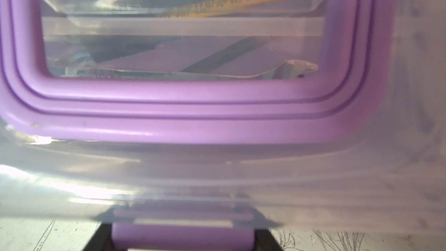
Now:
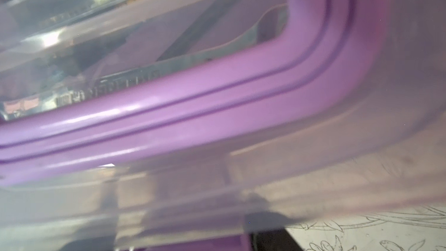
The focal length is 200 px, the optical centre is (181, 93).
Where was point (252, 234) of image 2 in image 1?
on the gripper
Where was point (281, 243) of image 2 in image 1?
on the gripper
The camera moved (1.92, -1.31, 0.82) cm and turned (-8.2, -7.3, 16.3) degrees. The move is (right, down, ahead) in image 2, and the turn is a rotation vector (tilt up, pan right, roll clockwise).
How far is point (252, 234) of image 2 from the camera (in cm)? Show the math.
Same point in image 1: it moves with the camera, so can't triangulate
Estimated depth ≈ 7.1 cm
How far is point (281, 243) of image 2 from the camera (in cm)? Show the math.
Same point in image 1: it moves with the camera, so can't triangulate
Estimated depth ≈ 6.4 cm
